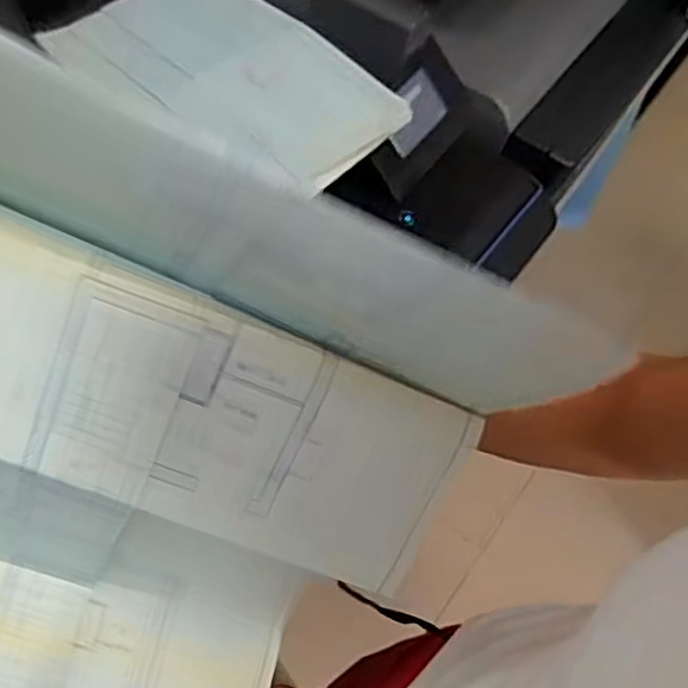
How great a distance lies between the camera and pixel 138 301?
1.101 ft

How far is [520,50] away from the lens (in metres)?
1.19

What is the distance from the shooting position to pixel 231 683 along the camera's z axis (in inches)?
19.64

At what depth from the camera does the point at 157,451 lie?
1.161 ft

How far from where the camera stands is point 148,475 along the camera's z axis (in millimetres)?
355

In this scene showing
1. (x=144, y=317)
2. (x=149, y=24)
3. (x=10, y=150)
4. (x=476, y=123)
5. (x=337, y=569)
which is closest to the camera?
(x=10, y=150)

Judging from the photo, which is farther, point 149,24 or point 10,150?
point 149,24

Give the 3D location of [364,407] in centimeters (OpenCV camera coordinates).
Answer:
(0.6, 3.6, 37.6)

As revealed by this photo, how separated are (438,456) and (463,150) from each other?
56.9cm

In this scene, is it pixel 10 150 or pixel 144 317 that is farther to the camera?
pixel 144 317

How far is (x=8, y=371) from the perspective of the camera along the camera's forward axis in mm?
324

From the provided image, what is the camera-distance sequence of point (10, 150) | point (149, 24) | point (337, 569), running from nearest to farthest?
point (10, 150) < point (337, 569) < point (149, 24)

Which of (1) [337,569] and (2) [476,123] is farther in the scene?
(2) [476,123]

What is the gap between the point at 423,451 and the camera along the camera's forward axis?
0.39 metres

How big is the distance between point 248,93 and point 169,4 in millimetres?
148

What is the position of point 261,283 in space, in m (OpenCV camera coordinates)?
(-0.041, -0.024, 0.336)

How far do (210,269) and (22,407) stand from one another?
0.378 ft

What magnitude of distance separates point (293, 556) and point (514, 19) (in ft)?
3.15

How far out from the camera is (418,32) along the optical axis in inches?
41.54

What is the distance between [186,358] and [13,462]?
0.11 meters

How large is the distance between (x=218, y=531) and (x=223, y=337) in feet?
0.35

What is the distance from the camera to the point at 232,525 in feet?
1.23

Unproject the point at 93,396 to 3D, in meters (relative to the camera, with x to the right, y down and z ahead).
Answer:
(-0.126, 0.026, 0.338)
